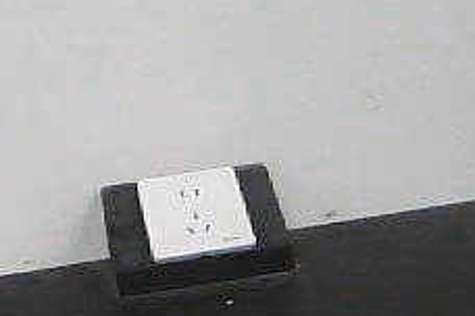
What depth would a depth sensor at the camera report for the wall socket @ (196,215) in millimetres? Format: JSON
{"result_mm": 844}

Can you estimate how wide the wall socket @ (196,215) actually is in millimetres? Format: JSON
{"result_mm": 85}

